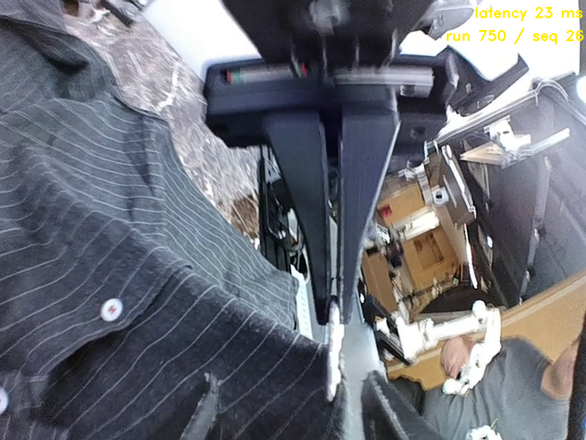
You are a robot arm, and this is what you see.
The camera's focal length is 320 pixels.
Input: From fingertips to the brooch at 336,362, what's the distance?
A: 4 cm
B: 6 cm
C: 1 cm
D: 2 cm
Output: D
